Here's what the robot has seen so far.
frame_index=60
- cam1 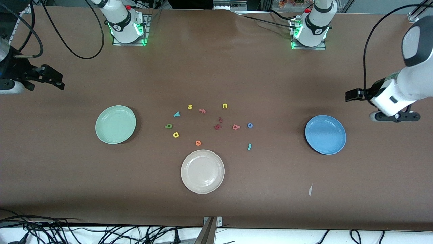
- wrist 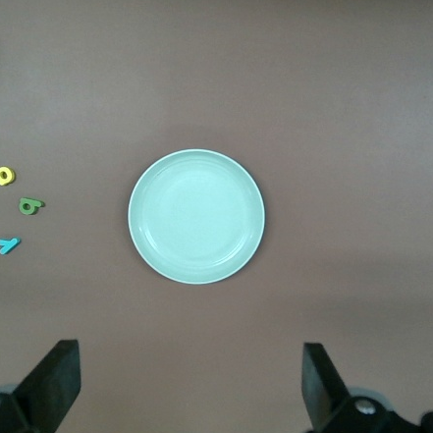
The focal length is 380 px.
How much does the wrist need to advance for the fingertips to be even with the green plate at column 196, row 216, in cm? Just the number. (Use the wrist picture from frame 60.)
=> 41.5
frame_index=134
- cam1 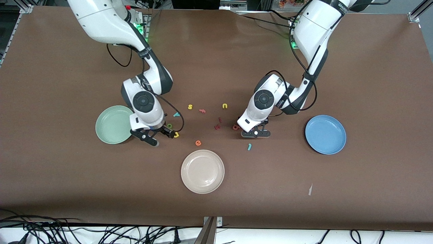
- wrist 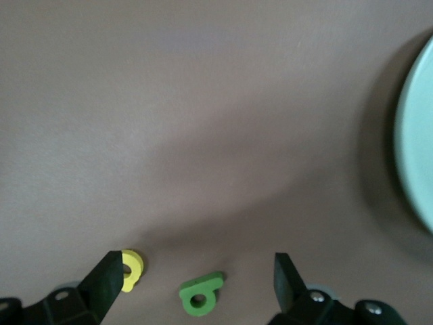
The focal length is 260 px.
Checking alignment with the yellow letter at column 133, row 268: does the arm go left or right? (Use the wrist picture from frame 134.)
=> left
